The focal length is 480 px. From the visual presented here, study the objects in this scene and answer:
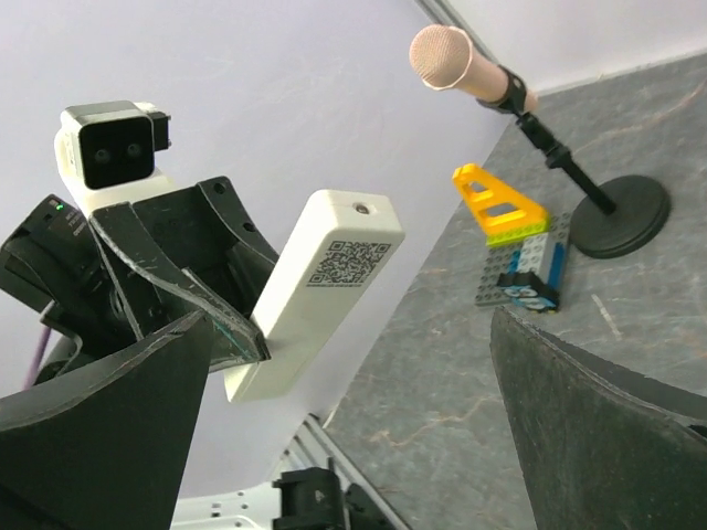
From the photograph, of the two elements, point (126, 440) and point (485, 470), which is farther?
point (485, 470)

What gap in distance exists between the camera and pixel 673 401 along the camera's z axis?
78 millimetres

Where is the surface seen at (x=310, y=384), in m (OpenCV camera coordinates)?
(-0.075, 0.211, 0.842)

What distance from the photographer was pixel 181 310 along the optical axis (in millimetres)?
244

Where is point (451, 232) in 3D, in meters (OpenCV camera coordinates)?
(0.170, -0.057, 0.833)

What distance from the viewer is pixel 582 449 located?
0.296 feet

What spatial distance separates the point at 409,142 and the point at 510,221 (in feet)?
0.91

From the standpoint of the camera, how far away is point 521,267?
0.58 m

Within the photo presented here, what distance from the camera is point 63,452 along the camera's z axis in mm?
74

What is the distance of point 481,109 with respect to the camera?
3.009ft

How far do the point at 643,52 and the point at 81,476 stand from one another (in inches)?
33.78

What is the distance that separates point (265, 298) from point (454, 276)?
0.58 m

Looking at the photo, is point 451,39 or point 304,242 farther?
point 451,39

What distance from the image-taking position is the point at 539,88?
0.88 meters

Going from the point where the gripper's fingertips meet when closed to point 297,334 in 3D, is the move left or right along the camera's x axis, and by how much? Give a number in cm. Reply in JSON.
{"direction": "left", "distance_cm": 2.4}

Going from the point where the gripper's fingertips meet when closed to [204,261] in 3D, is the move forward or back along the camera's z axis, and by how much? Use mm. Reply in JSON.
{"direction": "forward", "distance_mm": 136}

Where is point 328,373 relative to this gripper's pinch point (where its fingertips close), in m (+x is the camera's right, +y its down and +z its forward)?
(-0.043, 0.177, 0.703)

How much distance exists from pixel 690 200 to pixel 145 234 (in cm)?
54.4

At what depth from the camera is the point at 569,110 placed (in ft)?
2.53

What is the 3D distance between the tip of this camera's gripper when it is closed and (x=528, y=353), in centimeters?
5.5

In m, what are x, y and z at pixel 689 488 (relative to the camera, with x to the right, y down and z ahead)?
(0.044, 0.029, 0.061)

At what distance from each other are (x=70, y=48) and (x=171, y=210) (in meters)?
0.51

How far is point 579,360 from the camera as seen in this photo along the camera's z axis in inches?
3.91

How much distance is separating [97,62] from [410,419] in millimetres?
647

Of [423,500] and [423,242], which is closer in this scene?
[423,500]

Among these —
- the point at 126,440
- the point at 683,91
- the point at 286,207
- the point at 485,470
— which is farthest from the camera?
the point at 286,207

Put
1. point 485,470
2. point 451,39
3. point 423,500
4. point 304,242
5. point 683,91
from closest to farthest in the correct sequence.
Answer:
point 304,242, point 451,39, point 485,470, point 423,500, point 683,91
